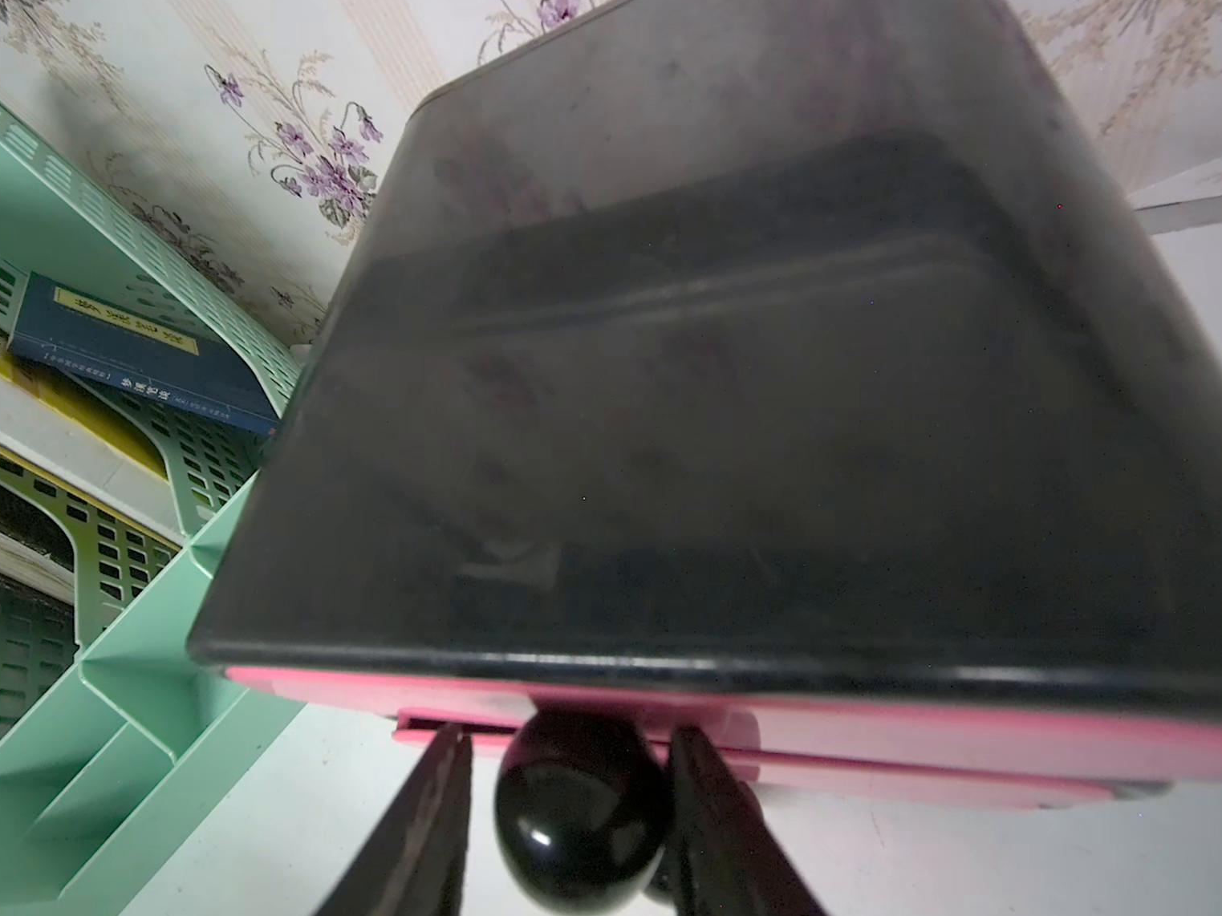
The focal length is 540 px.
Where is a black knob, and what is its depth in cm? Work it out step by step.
Location: (582, 795)
Endpoints: (495, 806), (669, 823)
Size in the image = √((669 − 495)² + (823 − 806)²) = 175 px
True size ≈ 2.6 cm
Distance = focal length × true size ÷ size in the image = 540 × 2.6 ÷ 175 = 8.0 cm
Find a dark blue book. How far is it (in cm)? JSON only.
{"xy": [74, 334], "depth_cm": 34.4}
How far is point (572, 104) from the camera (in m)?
0.150
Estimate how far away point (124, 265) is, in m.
0.419
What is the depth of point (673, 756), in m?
0.088
